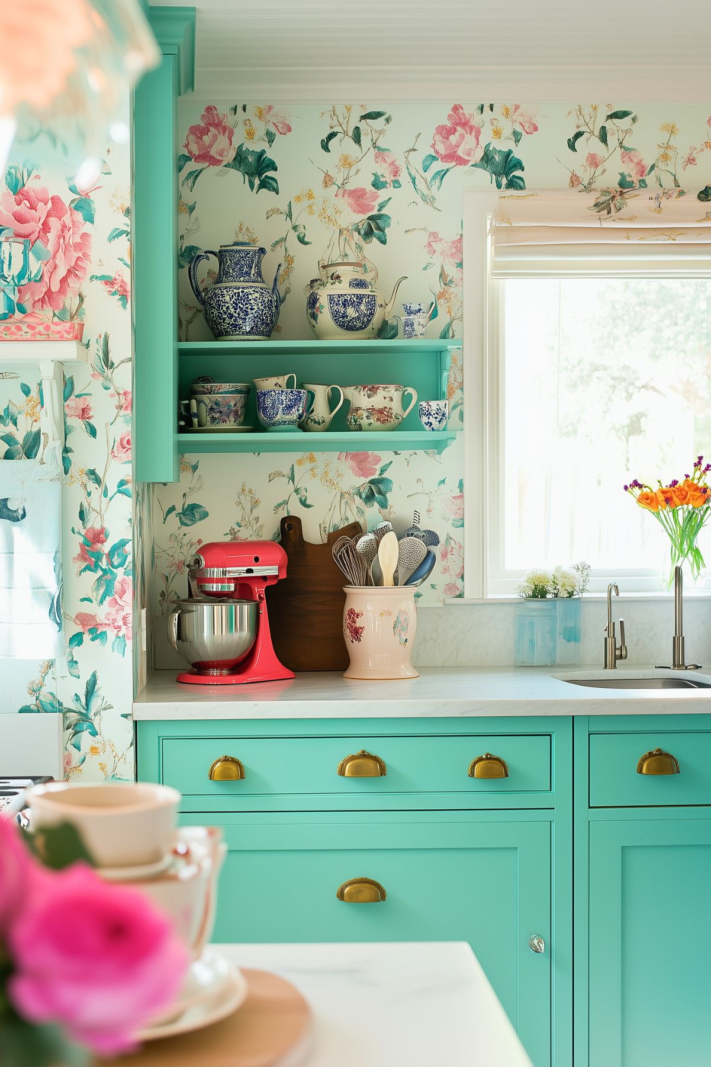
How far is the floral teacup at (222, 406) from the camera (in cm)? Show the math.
Opposite edges: (189, 405), (246, 405)
Physical size across the view ≈ 14.9 cm
Apparent size = 246 − 189 = 57 px
Focal length ≈ 970 px
Depth = focal length × physical size ÷ apparent size = 970 × 14.9 ÷ 57 = 253.6 cm
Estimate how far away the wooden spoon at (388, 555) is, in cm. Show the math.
Opposite edges: (391, 531), (386, 587)
Physical size across the view ≈ 14.5 cm
Apparent size = √((391 − 386)² + (587 − 531)²) = 56 px
Depth = focal length × physical size ÷ apparent size = 970 × 14.5 ÷ 56 = 251.2 cm
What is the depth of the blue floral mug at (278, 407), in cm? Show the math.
Opposite edges: (256, 410), (305, 410)
Physical size across the view ≈ 12.7 cm
Apparent size = 305 − 256 = 49 px
Depth = focal length × physical size ÷ apparent size = 970 × 12.7 ÷ 49 = 251.4 cm
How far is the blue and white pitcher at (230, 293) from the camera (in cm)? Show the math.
Opposite edges: (234, 243), (234, 340)
Physical size across the view ≈ 25.3 cm
Apparent size = 340 − 243 = 97 px
Depth = focal length × physical size ÷ apparent size = 970 × 25.3 ÷ 97 = 253.0 cm
